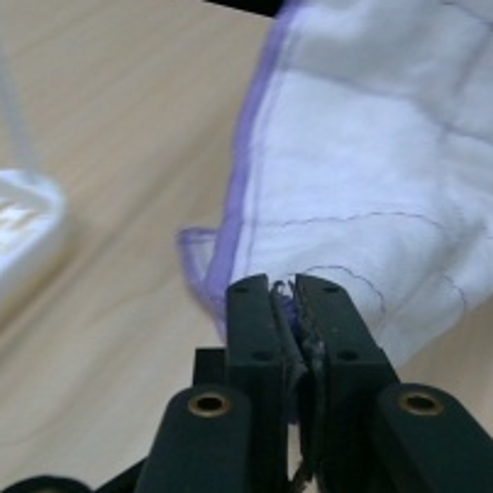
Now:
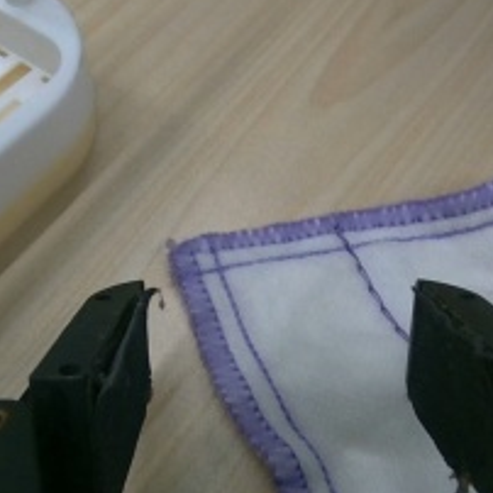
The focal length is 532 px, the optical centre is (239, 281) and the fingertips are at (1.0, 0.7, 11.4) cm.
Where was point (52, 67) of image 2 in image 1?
[49, 211]
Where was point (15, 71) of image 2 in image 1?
[29, 216]
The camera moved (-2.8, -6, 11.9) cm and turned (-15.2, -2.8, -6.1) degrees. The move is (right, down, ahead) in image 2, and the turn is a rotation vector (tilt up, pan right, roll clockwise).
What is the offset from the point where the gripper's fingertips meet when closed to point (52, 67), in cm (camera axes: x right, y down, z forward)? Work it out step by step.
Same point in image 1: (49, 211)
Lens distortion: small
Corrected for the turn = (49, 211) rotated by (15.2, 2.8, 6.1) degrees = (81, 41)
Disparity in x = 81 − 52 = 29 px
Pixels from centre = 81 − 239 = -158 px
Depth = (focal length × move right − pixels from centre × move ahead) / disparity = (532 × (-2.8) − (-158) × 11.9) / 29 = (-1489.6 − (-1880.2)) / 29 = 390.6 / 29 = 13.5 cm
Right of the camera = (x − centre x) × depth / focal length = (52 − 239) × 13.5 / 532 = -4.7 cm
Down from the camera = (y − centre y) × depth / focal length = (67 − 281) × 13.5 / 532 = -5.4 cm
Offset = (right, down, depth) − fingertips = (-4.7, -5.4, 13.5) − (1.0, 0.7, 11.4) = (-5.7, -6.1, 2.1) cm
Between the fingers? no
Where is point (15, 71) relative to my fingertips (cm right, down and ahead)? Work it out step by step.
Same point in image 1: (29, 216)
Lens distortion: small
Corrected for the turn = (29, 216) rotated by (15.2, 2.8, 6.1) degrees = (60, 44)
Disparity in x = 60 − 15 = 45 px
Pixels from centre = 60 − 239 = -179 px
Depth = (focal length × move right − pixels from centre × move ahead) / disparity = (532 × (-2.8) − (-179) × 11.9) / 45 = (-1489.6 − (-2130.1)) / 45 = 640.5 / 45 = 14.2 cm
Right of the camera = (x − centre x) × depth / focal length = (15 − 239) × 14.2 / 532 = -6.0 cm
Down from the camera = (y − centre y) × depth / focal length = (71 − 281) × 14.2 / 532 = -5.6 cm
Offset = (right, down, depth) − fingertips = (-6.0, -5.6, 14.2) − (1.0, 0.7, 11.4) = (-7.0, -6.3, 2.8) cm
Between the fingers? no
